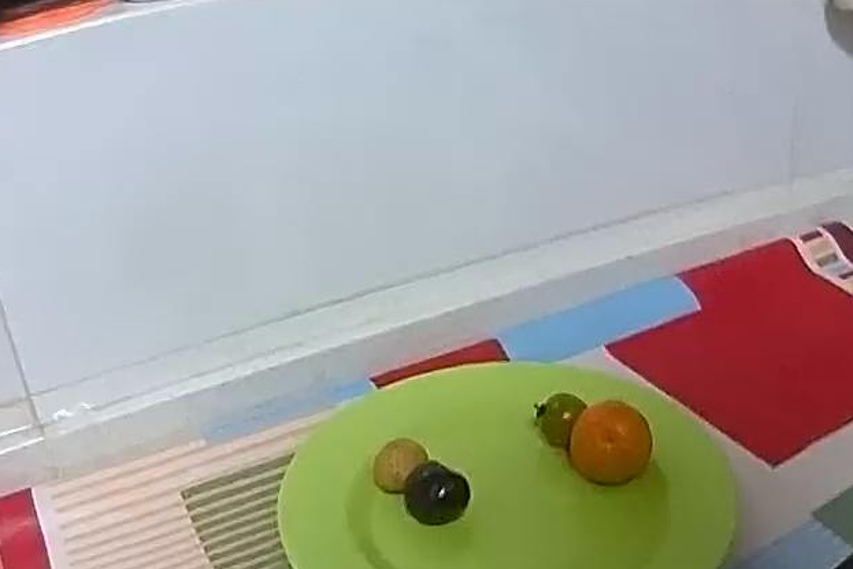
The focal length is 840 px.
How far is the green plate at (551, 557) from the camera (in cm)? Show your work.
Actual span ≈ 21.4 cm
Opposite edges: (278, 514), (735, 514)
Apparent span = 735 − 278 = 457 px
Depth = focal length × actual span / apparent span = 840 × 21.4 / 457 = 39.3 cm
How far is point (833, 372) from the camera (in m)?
0.471
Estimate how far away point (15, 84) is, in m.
0.360
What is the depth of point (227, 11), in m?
0.386
